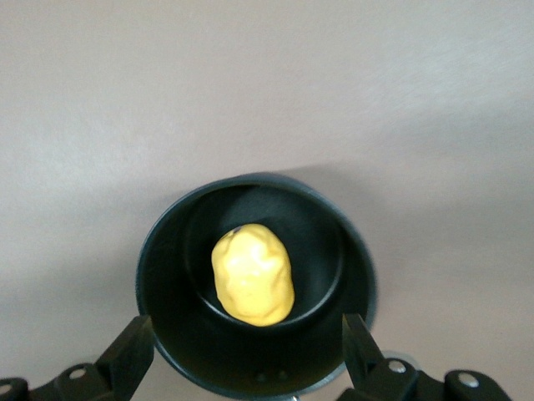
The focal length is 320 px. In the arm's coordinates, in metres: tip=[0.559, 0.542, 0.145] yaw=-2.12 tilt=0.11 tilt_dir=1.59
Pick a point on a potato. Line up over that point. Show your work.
Potato: pixel (253, 273)
Where the gripper would land: (264, 258)
Gap right in the picture ≈ -0.009 m
Gap up in the picture ≈ -0.010 m
Picture right, in the arm's axes = (cos(yaw), sin(yaw)) = (cos(-2.12), sin(-2.12)) = (-0.522, -0.853)
Picture up, in the arm's axes = (-sin(yaw), cos(yaw)) = (0.853, -0.522)
Move = gap right × picture right + gap up × picture up = -0.009 × (-0.522, -0.853) + (-0.010) × (0.853, -0.522) = (-0.004, 0.013) m
Goal = tip + move = (0.559, 0.542) + (-0.004, 0.013) = (0.555, 0.555) m
Length of the move = √((-0.004)² + 0.013²) = 0.014 m
Lined up before the move (within 0.02 m)? 0.014 < 0.02, so yes
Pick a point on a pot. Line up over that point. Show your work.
Pot: pixel (166, 276)
Where the gripper would land: (264, 258)
Gap right in the picture ≈ -0.085 m
Gap up in the picture ≈ -0.020 m
Picture right, in the arm's axes = (cos(yaw), sin(yaw)) = (cos(-2.12), sin(-2.12)) = (-0.522, -0.853)
Picture up, in the arm's axes = (-sin(yaw), cos(yaw)) = (0.853, -0.522)
Move = gap right × picture right + gap up × picture up = -0.085 × (-0.522, -0.853) + (-0.020) × (0.853, -0.522) = (0.027, 0.083) m
Goal = tip + move = (0.559, 0.542) + (0.027, 0.083) = (0.586, 0.625) m
Length of the move = √(0.027² + 0.083²) = 0.087 m
Lined up before the move (within 0.02 m)? 0.087 ≥ 0.02, so no
